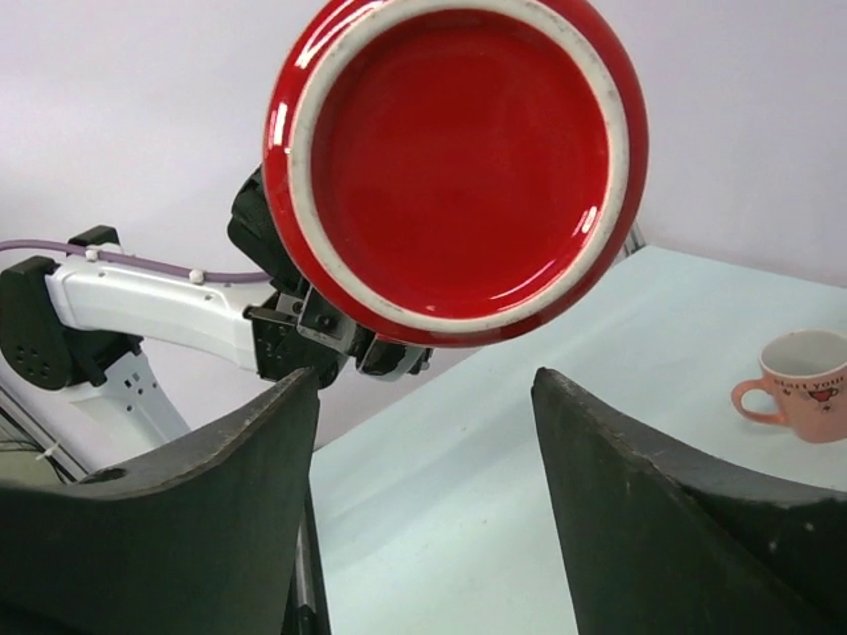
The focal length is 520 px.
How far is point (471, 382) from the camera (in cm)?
82.3
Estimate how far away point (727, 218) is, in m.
0.727
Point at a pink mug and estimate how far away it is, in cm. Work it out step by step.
Location: (803, 363)
Edges: (789, 334), (789, 426)
Size in the image = 426 - 334 = 92 px
True size ~ 8.5 cm
Distance from the camera = focal length * true size / size in the image = 520 * 8.5 / 92 = 48.0 cm
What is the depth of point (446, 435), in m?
0.732
